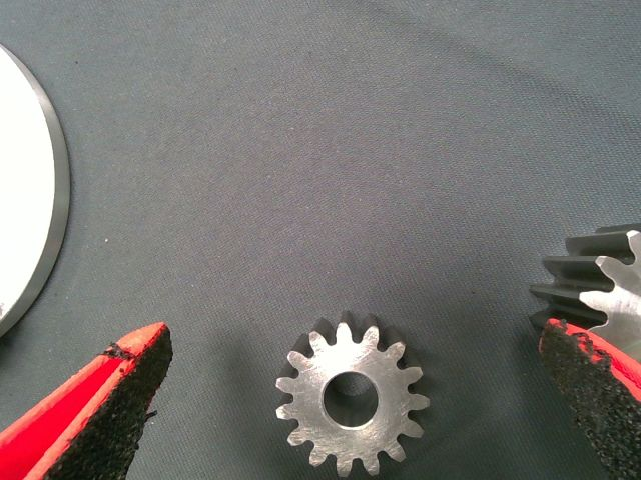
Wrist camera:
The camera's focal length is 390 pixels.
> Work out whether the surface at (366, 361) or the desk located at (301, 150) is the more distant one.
It would be the desk located at (301, 150).
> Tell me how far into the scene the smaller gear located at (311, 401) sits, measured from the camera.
It's about 10.8 cm away.
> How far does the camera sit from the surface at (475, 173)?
I'd estimate 13.2 cm.
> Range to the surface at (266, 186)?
About 13.7 cm.
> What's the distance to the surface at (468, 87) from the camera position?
13.3 cm.
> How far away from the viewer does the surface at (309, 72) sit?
Looks like 13.7 cm.
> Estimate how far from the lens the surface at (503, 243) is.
Roughly 13.0 cm from the viewpoint.
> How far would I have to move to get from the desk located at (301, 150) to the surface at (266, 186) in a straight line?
Looks like 1.8 cm.
